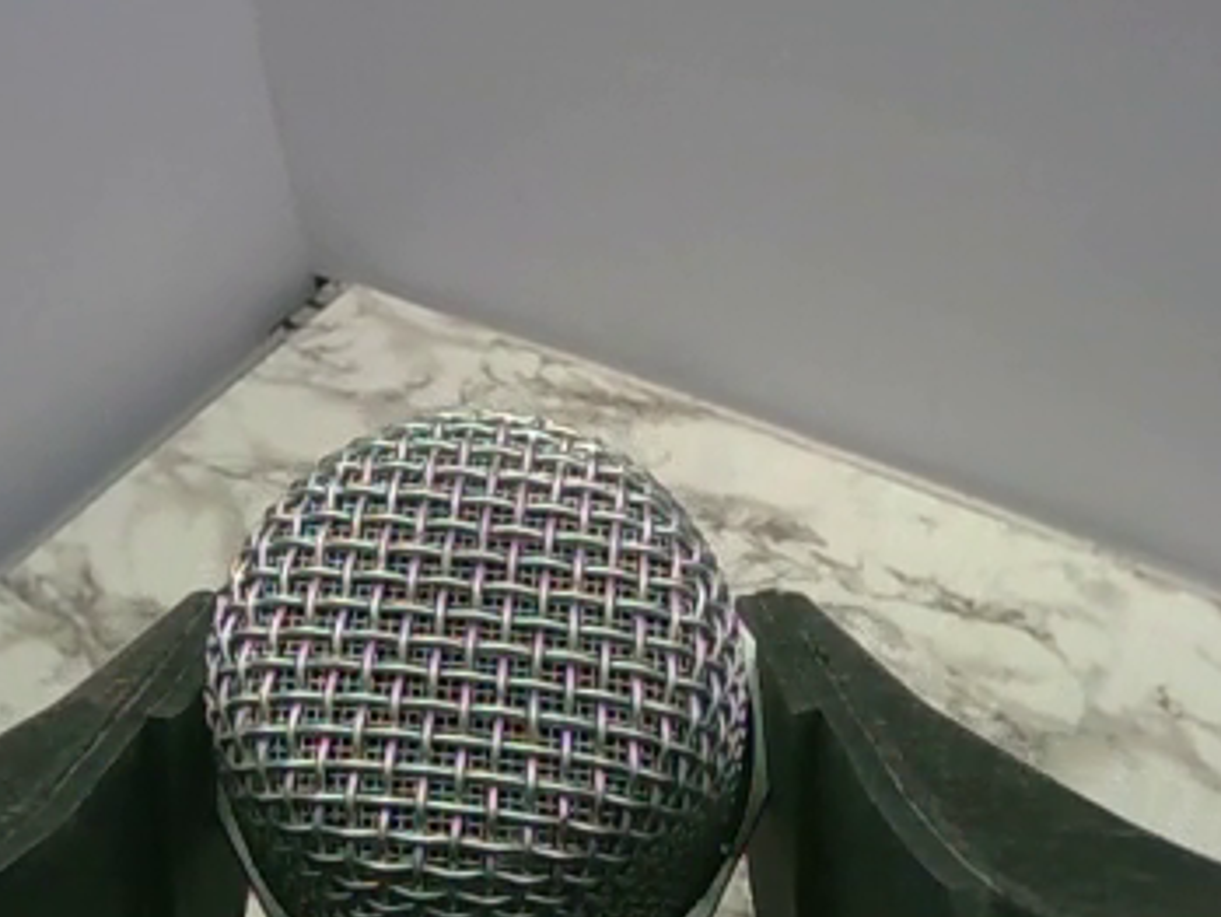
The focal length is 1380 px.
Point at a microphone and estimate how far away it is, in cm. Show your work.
Pixel: (477, 691)
Opposite edges: (216, 742), (752, 688)
Size in pixels = sqrt((752 - 216)^2 + (742 - 688)^2) = 539 px
Actual size ≈ 4.6 cm
Depth = focal length * actual size / size in pixels = 1380 * 4.6 / 539 = 11.8 cm
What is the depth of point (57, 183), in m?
0.871
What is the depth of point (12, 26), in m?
0.808
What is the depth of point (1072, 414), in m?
0.794
